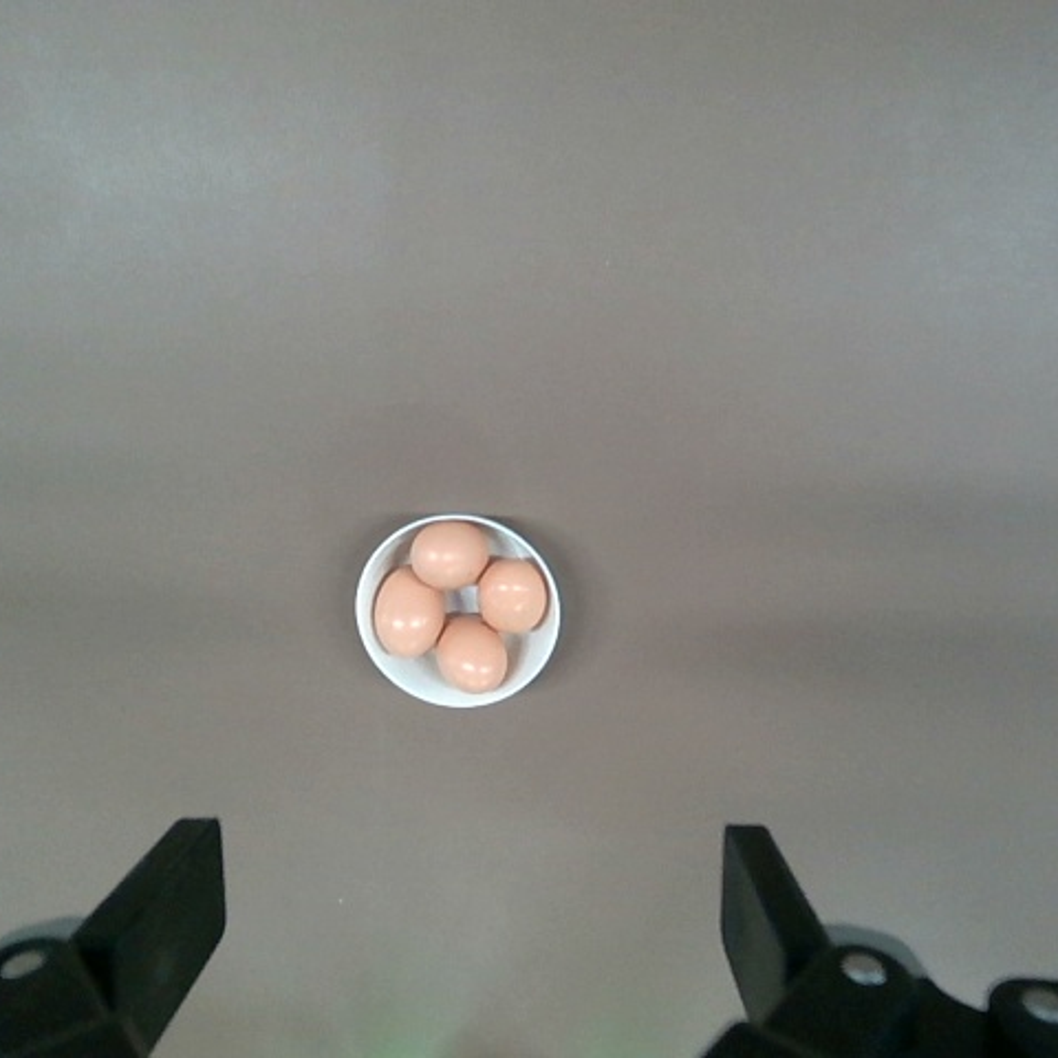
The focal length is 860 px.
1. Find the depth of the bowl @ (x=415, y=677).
51.6 cm.
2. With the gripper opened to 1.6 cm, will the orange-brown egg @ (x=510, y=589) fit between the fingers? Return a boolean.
False
